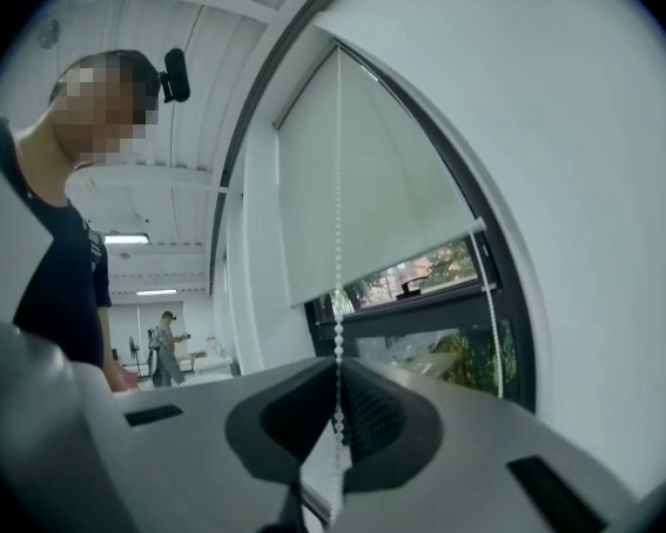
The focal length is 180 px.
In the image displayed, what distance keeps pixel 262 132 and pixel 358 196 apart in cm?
108.0

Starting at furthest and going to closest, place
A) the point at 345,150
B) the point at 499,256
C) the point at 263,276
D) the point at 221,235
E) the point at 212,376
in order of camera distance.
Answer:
1. the point at 221,235
2. the point at 212,376
3. the point at 263,276
4. the point at 345,150
5. the point at 499,256

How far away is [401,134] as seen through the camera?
1.335 ft

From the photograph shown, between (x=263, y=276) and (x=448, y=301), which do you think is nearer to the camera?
(x=448, y=301)

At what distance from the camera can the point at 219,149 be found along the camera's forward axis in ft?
4.307

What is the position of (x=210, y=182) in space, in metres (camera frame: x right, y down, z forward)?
(-1.373, -0.941, 1.681)

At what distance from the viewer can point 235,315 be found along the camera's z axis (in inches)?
54.44

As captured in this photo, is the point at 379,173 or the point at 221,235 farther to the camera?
the point at 221,235

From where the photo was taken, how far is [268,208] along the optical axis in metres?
0.877

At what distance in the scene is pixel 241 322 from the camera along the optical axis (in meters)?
1.389

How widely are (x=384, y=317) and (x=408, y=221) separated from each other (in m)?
0.304

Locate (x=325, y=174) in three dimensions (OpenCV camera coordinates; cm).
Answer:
(-3.0, -36.1, 65.1)

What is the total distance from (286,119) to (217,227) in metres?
2.071

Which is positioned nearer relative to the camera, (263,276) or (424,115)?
(424,115)

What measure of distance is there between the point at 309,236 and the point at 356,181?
0.931 feet

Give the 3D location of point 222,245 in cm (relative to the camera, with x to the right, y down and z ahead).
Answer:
(-191.1, -36.1, 280.9)

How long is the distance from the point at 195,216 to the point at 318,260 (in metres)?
2.695

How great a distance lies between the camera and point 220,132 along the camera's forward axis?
4.267ft

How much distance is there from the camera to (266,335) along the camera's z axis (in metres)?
0.664

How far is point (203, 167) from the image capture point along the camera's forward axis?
1.610 meters

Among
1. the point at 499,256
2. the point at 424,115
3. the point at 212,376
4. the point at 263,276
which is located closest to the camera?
the point at 499,256

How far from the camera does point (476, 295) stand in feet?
1.078

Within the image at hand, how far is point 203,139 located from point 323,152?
1.563 metres
